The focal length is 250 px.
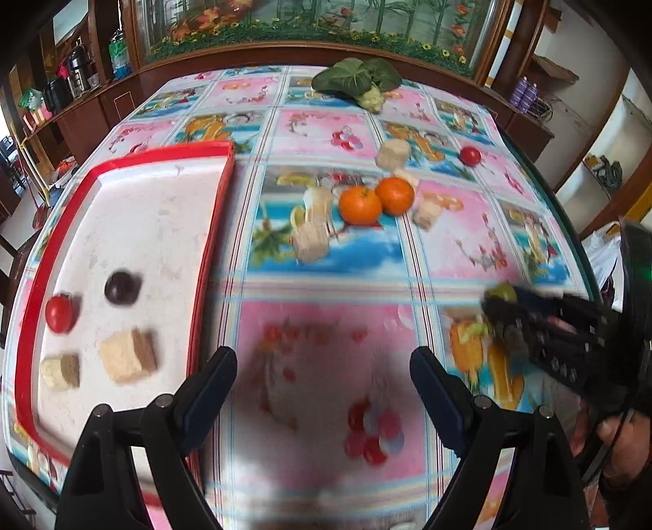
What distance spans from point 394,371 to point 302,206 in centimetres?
15.0

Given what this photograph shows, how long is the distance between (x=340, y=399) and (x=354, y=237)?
0.402 feet

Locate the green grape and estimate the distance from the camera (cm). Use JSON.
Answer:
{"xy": [503, 292], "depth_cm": 16.6}

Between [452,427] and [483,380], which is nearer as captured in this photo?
[452,427]

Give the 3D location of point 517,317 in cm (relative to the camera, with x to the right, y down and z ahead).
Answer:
(14.0, 2.6, 13.8)

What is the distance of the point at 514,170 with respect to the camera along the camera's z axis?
0.319m

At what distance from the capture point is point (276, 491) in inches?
4.22

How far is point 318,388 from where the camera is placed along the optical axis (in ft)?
0.466

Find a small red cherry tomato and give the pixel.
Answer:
(60,312)

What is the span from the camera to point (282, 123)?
276 millimetres

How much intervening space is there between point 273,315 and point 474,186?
28.7cm

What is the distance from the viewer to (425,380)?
0.289 feet

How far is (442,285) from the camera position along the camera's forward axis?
0.610ft

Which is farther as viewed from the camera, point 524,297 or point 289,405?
point 524,297

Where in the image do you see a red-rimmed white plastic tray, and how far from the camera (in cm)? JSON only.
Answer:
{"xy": [209, 243], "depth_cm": 14.7}

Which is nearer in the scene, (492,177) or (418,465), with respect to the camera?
(418,465)

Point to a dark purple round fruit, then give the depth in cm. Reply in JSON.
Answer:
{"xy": [122, 287], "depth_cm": 13.3}

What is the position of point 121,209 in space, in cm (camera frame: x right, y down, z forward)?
(-20.5, -7.3, 18.7)

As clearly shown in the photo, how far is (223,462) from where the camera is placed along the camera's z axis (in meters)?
0.112

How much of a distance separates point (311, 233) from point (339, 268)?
3.4 centimetres

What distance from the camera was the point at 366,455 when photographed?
0.123m
